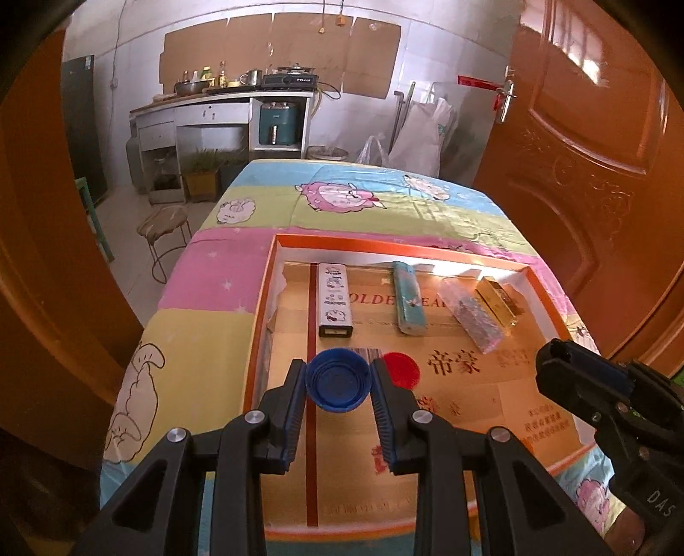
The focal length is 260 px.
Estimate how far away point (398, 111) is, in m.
1.532
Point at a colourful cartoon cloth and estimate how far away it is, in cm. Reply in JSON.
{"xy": [188, 363], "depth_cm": 16.4}
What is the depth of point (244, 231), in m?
0.280
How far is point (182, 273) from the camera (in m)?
0.223
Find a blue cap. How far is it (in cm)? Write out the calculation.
Location: (338, 375)
Opposite edges: (338, 347), (338, 412)
Apparent size = 412 − 347 = 65 px
True size ≈ 3.1 cm
Depth = focal length × true size ÷ apparent size = 260 × 3.1 ÷ 65 = 12.4 cm
